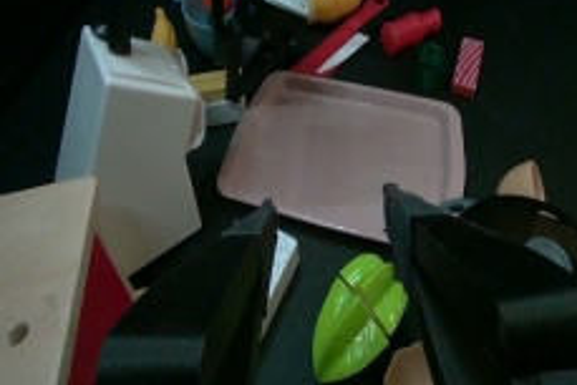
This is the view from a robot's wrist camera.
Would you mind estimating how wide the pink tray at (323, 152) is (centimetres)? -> 15.6 cm
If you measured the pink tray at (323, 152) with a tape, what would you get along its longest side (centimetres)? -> 25.0 cm
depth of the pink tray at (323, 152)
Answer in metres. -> 0.436 m
